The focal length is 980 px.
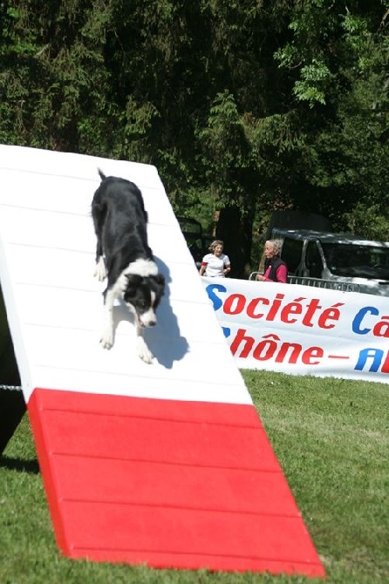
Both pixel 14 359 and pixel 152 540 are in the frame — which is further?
pixel 14 359

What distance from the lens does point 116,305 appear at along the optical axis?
7.76m

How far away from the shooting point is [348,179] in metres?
39.3

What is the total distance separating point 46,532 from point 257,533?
1.44m

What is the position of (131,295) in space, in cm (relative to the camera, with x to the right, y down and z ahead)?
(-48, 2, 744)

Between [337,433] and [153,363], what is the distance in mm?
4467

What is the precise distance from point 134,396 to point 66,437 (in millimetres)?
730

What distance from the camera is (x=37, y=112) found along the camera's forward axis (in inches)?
909

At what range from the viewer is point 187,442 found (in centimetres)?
667

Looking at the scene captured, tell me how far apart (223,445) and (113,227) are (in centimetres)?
227

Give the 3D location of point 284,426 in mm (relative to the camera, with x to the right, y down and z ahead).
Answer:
(1023, 1528, 11164)

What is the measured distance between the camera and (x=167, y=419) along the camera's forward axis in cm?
679

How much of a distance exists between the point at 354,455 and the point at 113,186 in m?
3.75

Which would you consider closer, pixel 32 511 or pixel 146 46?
pixel 32 511

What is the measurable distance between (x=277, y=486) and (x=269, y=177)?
65.1ft

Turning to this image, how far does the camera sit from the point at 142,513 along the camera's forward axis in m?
5.97

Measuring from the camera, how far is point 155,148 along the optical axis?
23.8 metres

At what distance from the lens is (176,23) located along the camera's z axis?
2255cm

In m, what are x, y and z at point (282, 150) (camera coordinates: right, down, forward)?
(2.11, -3.41, 23.69)

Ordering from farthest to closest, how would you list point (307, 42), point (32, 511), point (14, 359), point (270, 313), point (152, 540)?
point (307, 42)
point (270, 313)
point (14, 359)
point (32, 511)
point (152, 540)

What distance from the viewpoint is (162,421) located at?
6.76 meters

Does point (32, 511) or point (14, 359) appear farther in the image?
point (14, 359)

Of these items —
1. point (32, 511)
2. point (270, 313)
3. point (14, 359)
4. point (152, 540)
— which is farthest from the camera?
point (270, 313)
